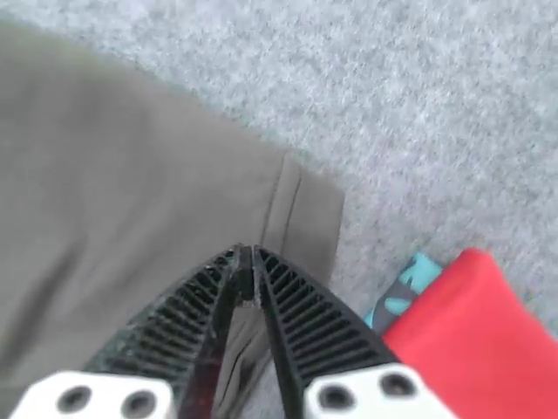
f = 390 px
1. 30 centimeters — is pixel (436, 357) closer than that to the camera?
Yep
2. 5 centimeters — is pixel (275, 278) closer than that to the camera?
Nope
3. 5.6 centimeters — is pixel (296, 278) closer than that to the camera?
Nope
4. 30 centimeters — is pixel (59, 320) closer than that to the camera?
Yep
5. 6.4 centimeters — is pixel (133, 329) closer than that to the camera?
Nope
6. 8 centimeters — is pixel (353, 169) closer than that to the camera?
Nope
